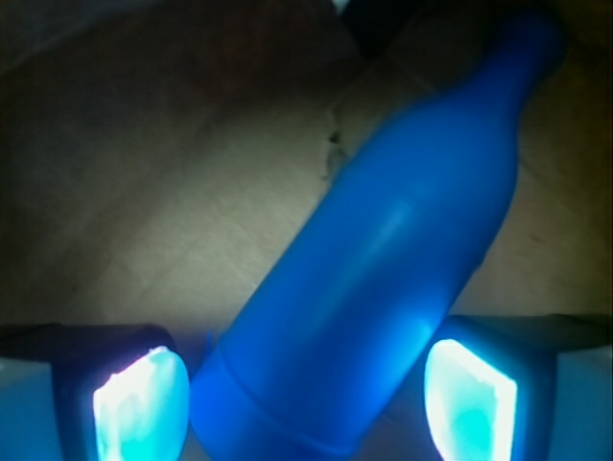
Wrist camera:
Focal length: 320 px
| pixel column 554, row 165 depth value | 8.5 cm |
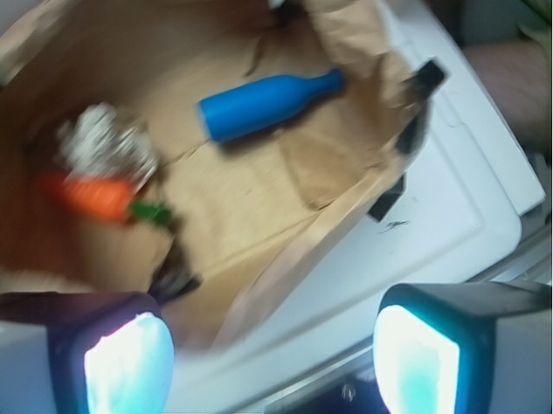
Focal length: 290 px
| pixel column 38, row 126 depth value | 21.4 cm |
